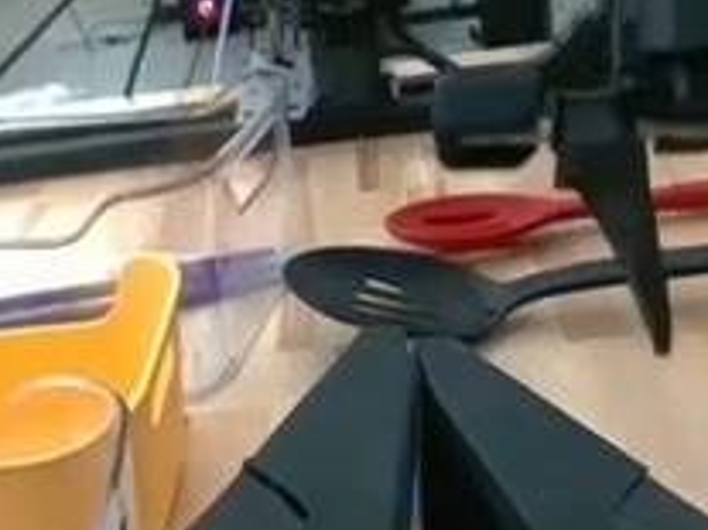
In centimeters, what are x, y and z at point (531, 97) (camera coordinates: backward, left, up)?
(-40.0, -6.4, 6.1)

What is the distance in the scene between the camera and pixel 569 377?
0.461 meters

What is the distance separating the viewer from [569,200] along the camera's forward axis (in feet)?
1.948

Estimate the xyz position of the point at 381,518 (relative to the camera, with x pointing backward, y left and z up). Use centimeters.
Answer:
(-7.1, -0.2, -1.6)

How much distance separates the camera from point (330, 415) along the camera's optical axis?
0.087m

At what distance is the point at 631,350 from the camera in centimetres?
47.2

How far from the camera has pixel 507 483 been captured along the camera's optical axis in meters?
0.077

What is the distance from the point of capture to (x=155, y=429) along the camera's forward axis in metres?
0.387

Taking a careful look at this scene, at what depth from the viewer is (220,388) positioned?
48.9cm

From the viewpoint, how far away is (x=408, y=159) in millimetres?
698

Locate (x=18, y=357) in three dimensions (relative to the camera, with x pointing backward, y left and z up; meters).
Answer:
(-0.454, 0.138, -0.037)

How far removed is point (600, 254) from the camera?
564 millimetres
